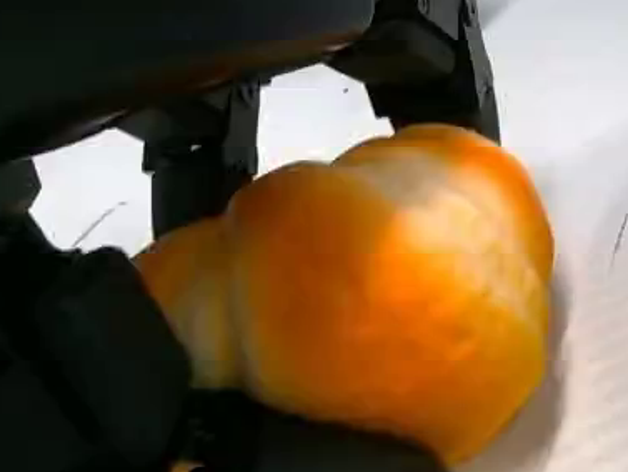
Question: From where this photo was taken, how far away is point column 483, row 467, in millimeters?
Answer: ~107 millimeters.

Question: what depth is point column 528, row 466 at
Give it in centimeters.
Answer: ~10.4 centimeters.

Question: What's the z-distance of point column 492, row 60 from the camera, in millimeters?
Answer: ~252 millimeters.

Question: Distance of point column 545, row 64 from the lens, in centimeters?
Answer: ~23.4 centimeters.

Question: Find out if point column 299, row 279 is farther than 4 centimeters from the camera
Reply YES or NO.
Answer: YES.

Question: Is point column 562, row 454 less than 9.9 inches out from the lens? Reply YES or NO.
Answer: YES.

